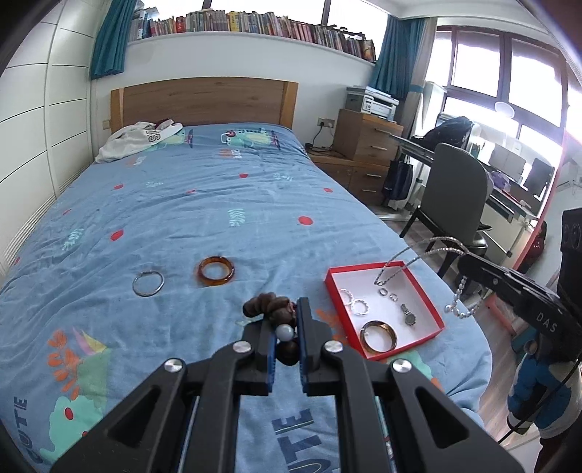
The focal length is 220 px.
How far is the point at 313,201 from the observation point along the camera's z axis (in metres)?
0.789

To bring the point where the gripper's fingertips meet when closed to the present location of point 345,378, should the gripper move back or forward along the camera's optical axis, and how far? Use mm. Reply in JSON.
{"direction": "back", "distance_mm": 69}

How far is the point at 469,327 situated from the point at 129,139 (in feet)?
6.028

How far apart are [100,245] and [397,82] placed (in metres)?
2.496

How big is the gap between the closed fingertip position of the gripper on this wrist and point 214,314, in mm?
280

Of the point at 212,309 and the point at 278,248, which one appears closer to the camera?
the point at 212,309

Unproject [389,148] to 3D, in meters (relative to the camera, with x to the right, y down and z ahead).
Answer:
(0.919, -0.873, 1.733)

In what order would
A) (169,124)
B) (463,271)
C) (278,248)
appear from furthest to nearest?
(169,124) > (278,248) > (463,271)

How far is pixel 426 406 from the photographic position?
0.158 ft

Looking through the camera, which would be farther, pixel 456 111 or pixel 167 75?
pixel 456 111

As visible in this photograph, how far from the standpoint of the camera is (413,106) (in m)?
1.537

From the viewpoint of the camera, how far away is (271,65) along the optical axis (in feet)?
4.556

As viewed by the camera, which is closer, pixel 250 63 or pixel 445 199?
pixel 445 199

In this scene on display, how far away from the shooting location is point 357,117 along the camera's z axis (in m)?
1.582

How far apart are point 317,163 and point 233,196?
113.7cm

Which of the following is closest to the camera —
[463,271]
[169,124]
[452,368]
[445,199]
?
[463,271]

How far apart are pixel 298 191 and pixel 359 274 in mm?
468

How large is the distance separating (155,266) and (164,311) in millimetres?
124

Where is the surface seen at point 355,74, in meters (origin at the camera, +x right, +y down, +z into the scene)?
(0.640, -1.607, 1.580)

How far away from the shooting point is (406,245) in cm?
65.8

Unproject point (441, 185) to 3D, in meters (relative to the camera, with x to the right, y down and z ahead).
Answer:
(0.816, -0.317, 0.951)

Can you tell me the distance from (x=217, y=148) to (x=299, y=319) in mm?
1327

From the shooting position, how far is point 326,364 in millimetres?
74

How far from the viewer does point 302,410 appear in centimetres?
25.9

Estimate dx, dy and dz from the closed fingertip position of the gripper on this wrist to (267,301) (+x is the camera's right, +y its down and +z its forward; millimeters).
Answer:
(-10, -7, -24)

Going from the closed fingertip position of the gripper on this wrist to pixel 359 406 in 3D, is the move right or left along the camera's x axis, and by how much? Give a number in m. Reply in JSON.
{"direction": "right", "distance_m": 0.021}

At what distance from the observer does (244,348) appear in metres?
0.078
